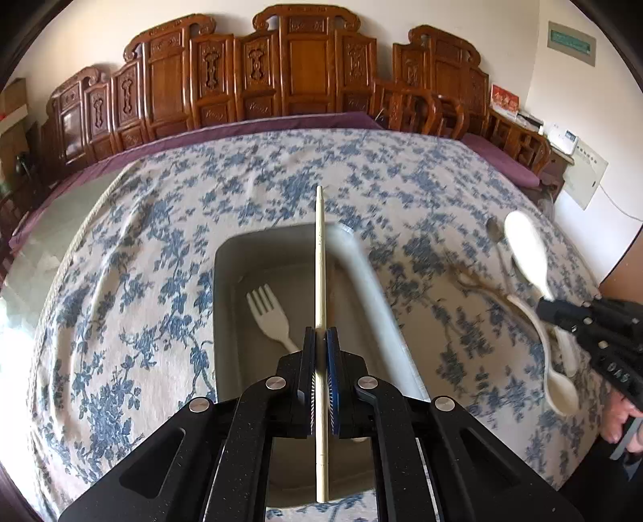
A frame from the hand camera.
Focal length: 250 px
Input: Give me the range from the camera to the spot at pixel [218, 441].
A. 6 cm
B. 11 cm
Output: A. 6 cm
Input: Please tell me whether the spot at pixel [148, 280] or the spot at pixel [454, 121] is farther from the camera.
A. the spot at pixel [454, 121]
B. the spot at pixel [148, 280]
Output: A. the spot at pixel [454, 121]
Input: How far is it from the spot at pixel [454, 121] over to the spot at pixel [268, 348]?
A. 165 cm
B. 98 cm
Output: B. 98 cm
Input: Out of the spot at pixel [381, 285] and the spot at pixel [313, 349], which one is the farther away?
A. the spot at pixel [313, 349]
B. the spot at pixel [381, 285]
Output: B. the spot at pixel [381, 285]
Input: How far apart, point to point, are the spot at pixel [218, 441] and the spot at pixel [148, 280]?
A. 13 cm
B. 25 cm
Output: B. 25 cm
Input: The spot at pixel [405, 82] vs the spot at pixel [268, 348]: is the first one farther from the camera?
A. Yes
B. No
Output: A. Yes
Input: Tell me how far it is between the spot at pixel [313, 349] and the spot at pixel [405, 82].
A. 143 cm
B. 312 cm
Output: A. 143 cm
